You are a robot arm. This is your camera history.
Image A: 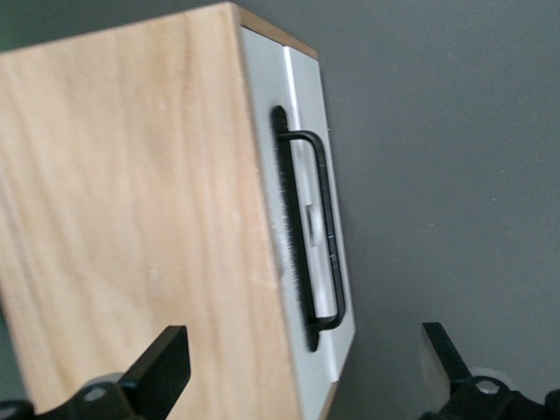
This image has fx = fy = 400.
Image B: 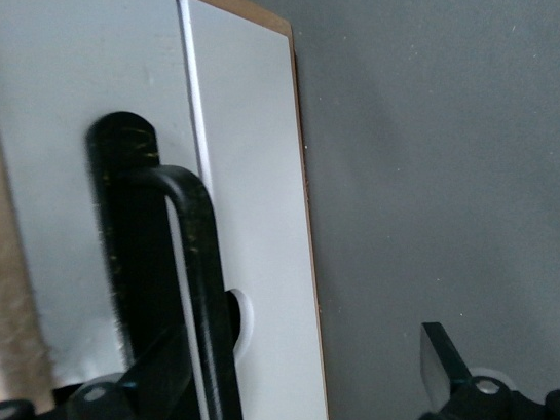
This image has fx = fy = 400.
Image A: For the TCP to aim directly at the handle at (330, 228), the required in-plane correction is 10 mm right and 26 mm up.
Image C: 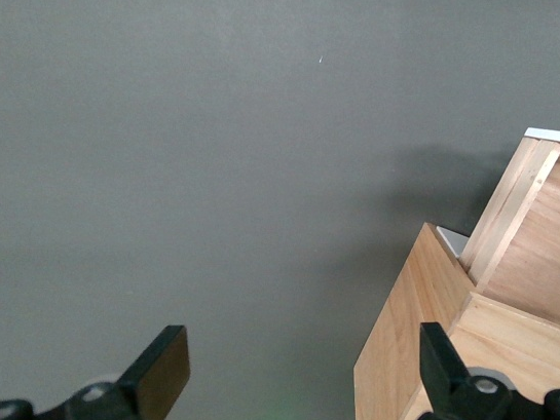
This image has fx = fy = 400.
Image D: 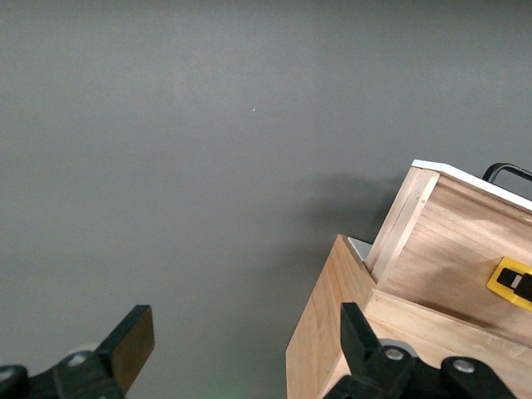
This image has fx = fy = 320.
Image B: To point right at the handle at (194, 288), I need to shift 38 mm left and 33 mm up.
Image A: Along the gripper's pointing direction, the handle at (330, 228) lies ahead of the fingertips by 151 mm.
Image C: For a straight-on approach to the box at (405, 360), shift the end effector 90 mm right and 134 mm down.
